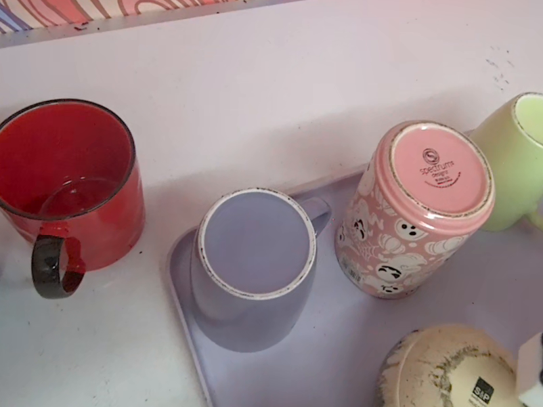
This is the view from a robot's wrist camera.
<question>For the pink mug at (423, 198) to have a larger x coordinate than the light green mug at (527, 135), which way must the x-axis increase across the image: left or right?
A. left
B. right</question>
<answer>A</answer>
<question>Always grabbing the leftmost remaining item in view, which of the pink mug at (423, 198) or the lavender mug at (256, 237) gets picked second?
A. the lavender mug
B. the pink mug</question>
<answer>B</answer>
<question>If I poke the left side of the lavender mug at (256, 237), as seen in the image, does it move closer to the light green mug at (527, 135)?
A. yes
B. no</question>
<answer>A</answer>
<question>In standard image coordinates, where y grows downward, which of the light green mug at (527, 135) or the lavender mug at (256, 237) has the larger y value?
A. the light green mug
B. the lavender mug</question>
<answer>B</answer>
